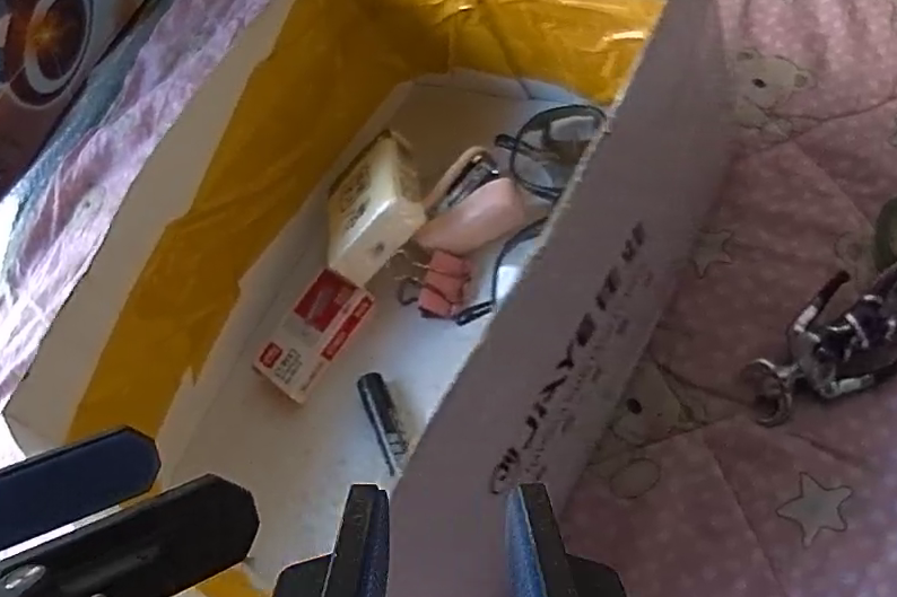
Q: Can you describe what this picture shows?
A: An open cardboard box lined partly with yellow tape holds glasses, a binder clip and other small items, and it sits on pink patterned fabric with a figurine beside it.
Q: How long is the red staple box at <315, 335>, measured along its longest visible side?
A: around 2.7 inches
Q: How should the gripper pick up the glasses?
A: Grip them gently by the frame and avoid pressing on or scratching the lenses.
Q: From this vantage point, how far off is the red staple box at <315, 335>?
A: around 14.2 inches
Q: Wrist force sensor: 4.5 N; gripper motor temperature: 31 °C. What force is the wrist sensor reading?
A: The wrist force sensor reads 4.5 N.
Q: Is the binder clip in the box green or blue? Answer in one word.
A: Pink.
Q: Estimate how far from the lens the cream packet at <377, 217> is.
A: around 13.1 inches
